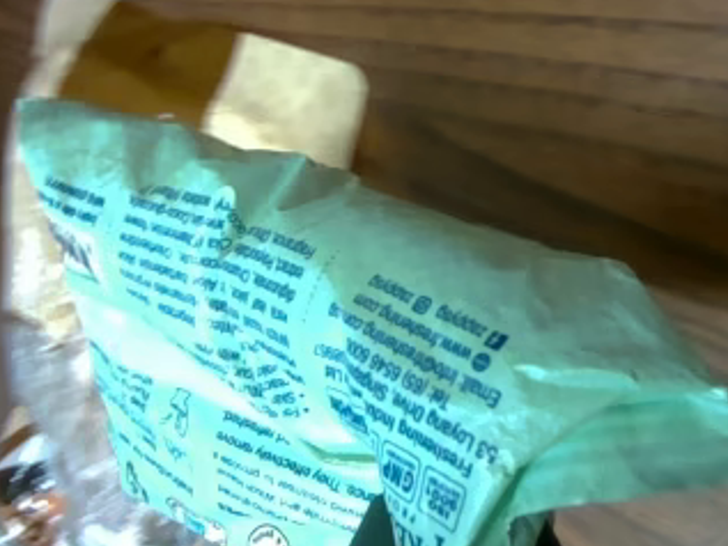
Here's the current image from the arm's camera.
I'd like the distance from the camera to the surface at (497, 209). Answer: 6.4 in
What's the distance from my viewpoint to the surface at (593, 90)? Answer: 5.4 in
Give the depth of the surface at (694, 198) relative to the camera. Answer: 5.0 in
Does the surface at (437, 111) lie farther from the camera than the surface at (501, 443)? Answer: yes
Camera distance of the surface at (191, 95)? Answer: 8.4 in
